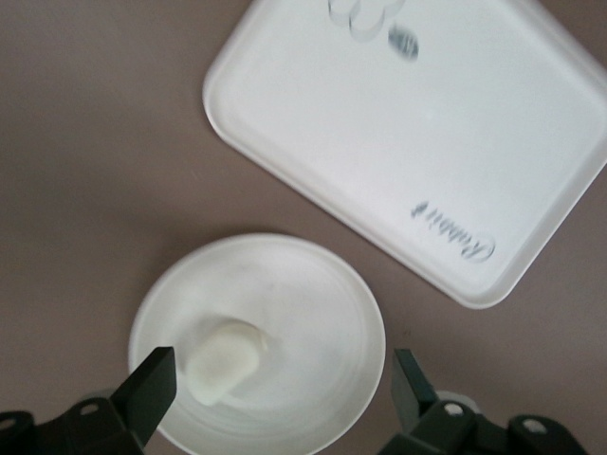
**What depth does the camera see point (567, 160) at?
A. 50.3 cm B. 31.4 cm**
B. 31.4 cm

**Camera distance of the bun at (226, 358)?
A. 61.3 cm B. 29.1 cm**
B. 29.1 cm

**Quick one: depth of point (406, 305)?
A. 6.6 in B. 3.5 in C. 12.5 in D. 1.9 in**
C. 12.5 in

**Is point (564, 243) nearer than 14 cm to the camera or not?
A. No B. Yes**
A. No

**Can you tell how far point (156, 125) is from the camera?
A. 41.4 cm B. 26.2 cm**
B. 26.2 cm

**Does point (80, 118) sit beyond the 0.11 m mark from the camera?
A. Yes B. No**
A. Yes

